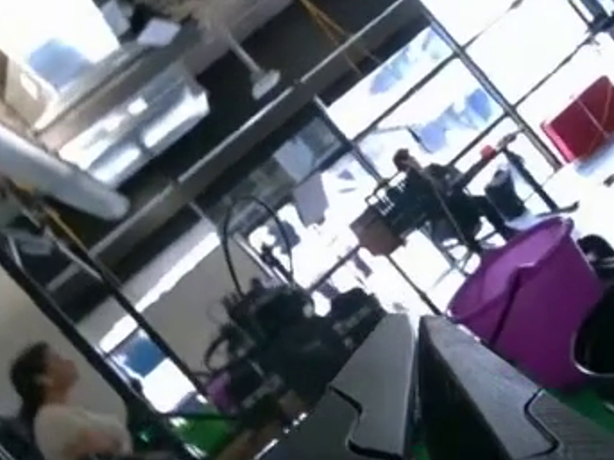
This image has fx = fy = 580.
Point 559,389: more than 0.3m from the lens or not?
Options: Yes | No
Yes
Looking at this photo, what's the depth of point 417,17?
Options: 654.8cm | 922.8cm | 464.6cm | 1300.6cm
464.6cm
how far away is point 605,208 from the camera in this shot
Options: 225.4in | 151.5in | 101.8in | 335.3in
151.5in
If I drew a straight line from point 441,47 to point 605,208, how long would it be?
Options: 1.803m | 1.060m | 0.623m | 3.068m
1.803m
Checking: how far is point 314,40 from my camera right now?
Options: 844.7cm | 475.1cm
475.1cm
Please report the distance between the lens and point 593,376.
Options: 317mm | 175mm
317mm
